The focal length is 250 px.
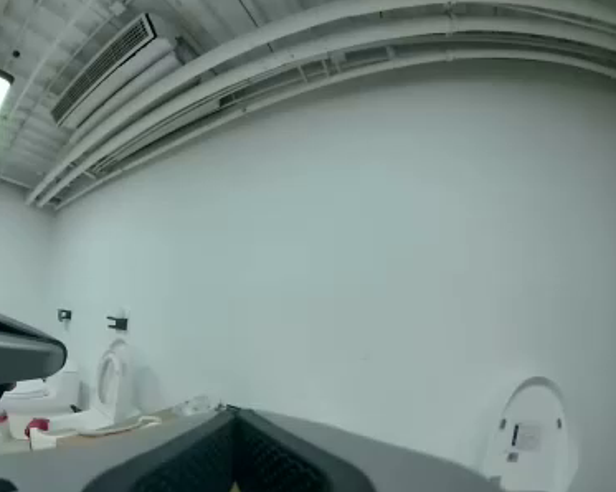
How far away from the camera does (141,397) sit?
129.5 centimetres

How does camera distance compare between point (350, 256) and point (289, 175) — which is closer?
point (350, 256)

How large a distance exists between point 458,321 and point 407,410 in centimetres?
43.1

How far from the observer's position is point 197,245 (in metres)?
1.531

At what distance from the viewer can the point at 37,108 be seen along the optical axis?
1362 millimetres

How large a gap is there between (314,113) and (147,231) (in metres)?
1.512

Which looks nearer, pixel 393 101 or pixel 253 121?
pixel 393 101

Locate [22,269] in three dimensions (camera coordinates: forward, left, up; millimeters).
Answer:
(1933, 3732, -142)

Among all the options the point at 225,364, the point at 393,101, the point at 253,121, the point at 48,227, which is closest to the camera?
the point at 225,364

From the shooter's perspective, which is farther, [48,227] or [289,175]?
[48,227]

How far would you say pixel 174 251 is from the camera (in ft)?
5.200

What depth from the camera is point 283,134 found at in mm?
1583

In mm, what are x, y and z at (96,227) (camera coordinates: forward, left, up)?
(2076, 2222, 300)

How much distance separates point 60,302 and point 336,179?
330.9 cm

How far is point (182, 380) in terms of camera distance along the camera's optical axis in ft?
4.122

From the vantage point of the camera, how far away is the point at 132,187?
6.590 ft

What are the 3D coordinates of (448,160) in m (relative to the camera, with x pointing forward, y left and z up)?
(1.238, -0.705, 0.427)

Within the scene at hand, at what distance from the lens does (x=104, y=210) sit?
2099 millimetres

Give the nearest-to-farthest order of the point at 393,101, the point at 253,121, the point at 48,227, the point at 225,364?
the point at 225,364 < the point at 393,101 < the point at 253,121 < the point at 48,227

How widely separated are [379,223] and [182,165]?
154.6cm

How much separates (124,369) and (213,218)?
1192mm

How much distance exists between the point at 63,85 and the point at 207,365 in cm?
262.6

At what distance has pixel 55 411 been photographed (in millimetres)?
1053
